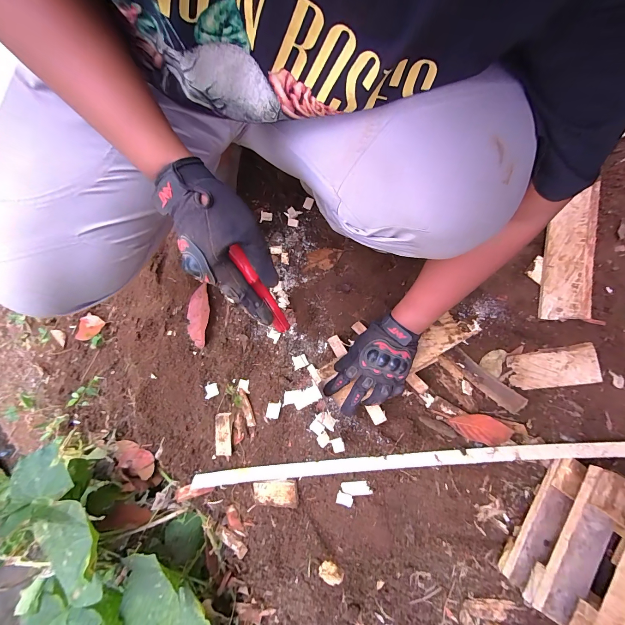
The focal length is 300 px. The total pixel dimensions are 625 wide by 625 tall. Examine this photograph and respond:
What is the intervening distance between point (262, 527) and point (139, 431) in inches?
14.06

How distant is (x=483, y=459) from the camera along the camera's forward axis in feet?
1.85

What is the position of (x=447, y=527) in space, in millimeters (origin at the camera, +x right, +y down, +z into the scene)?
(257, 410, 572)

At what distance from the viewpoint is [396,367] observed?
507mm

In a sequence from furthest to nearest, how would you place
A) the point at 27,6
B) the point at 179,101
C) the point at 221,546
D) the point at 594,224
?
1. the point at 221,546
2. the point at 594,224
3. the point at 179,101
4. the point at 27,6

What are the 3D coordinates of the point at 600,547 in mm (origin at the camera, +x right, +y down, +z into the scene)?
(465, 379, 482)

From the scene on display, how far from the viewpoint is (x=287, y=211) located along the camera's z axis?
70.2cm

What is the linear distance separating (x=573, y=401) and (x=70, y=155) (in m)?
0.90

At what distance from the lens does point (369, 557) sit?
599 millimetres

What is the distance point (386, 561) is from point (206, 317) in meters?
0.62

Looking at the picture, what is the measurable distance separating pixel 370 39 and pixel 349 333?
0.50m

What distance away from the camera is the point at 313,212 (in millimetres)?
703

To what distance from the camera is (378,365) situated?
502 mm

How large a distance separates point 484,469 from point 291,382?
419 millimetres

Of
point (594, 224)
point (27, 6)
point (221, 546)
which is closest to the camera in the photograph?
point (27, 6)

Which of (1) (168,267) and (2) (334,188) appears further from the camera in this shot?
(1) (168,267)

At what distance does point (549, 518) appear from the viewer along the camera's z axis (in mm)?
531

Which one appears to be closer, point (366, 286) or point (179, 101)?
point (179, 101)

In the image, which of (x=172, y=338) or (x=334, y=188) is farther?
(x=172, y=338)

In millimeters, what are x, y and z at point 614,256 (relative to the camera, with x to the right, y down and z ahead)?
(614, -113, 609)

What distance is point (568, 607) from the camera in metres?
0.45

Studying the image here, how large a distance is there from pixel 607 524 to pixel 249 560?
66.5 centimetres

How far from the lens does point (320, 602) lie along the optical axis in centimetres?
60.9
